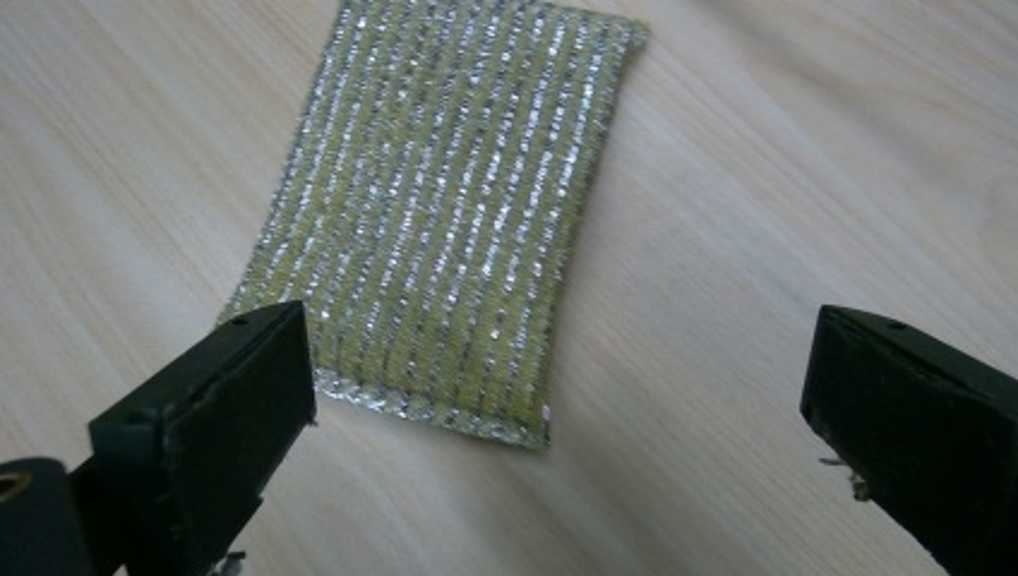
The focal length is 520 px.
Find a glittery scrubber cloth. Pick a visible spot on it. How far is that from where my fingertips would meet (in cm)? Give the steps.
Where the fingertips would meet: at (549, 318), depth ≈ 11.2 cm
Glittery scrubber cloth: at (418, 234), depth ≈ 15.3 cm
Forward = object depth - fingertip depth = 15.3 - 11.2 = 4.1 cm
Right of the fingertips ≈ -3.5 cm
Down from the fingertips ≈ -2.2 cm
Total distance = √(forward² + right² + down²) = √(4.1² + (-3.5)² + (-2.2)²) = 5.8 cm
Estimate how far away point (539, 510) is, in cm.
13.6
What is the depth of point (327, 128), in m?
0.163
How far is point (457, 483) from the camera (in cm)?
13.8
